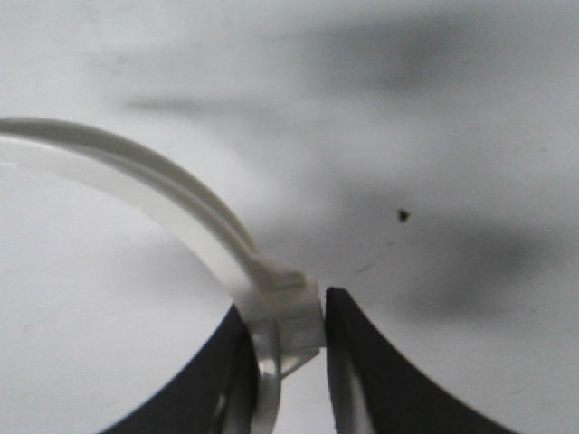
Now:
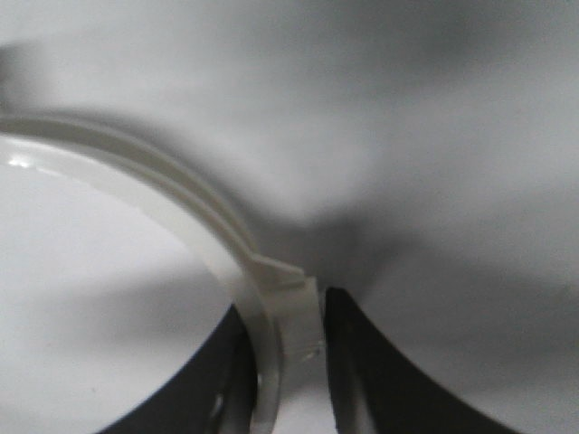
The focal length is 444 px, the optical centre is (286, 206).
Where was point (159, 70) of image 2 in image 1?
out of view
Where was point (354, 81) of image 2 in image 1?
out of view
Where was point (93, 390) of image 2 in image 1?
out of view
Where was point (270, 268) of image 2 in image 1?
moved
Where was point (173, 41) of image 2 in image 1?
out of view
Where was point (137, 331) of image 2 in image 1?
out of view
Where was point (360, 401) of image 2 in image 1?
on the gripper
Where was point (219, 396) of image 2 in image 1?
on the gripper
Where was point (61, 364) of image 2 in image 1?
out of view
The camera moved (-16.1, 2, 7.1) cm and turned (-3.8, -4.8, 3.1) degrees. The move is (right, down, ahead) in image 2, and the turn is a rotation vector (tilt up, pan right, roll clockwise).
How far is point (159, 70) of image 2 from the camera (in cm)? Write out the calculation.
Match in image 1: out of view, so can't triangulate
Depth by eye ≈ 10.7 cm
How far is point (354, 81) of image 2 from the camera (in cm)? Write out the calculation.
Match in image 1: out of view, so can't triangulate
Depth by eye ≈ 10.7 cm
